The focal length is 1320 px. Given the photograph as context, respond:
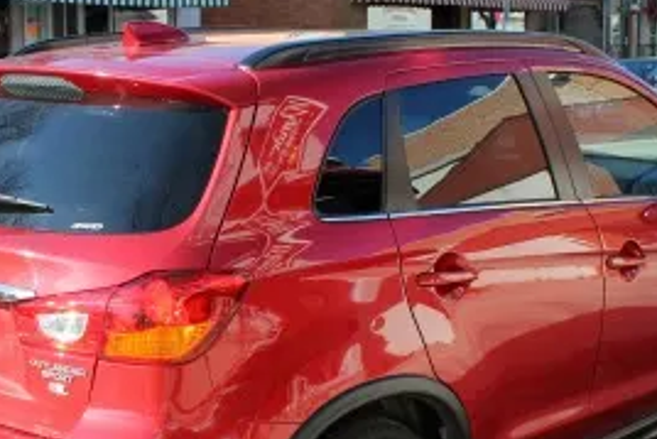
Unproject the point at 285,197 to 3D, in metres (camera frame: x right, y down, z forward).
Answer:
(-0.11, -0.06, 3.39)

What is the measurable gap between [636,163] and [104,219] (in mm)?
2253

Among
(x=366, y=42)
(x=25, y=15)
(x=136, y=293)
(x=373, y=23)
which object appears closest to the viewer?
(x=136, y=293)

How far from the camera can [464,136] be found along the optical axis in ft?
13.2

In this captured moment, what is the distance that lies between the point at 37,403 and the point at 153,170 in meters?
0.65

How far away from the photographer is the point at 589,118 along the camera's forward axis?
460 centimetres

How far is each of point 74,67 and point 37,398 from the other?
0.95 m

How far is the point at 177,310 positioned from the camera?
311 centimetres

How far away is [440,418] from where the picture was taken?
380 cm

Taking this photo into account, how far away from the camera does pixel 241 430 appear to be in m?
3.17

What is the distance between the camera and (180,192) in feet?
10.7

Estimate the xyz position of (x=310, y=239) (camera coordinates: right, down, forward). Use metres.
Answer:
(-0.05, 0.05, 3.38)

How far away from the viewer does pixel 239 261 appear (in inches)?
127

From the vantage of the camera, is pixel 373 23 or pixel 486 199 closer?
pixel 486 199

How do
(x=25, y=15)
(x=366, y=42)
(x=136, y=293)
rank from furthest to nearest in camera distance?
(x=25, y=15) > (x=366, y=42) > (x=136, y=293)

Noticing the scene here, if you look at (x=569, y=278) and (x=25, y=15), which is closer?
(x=569, y=278)

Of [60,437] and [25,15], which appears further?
[25,15]

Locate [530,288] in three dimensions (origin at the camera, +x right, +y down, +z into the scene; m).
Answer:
(0.61, 0.21, 4.04)

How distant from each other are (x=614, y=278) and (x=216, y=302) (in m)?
1.77

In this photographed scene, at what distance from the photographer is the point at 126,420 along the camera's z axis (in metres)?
3.11

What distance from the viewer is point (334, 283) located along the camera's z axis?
133 inches

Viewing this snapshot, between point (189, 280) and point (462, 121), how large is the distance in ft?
4.07

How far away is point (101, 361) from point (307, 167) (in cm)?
75
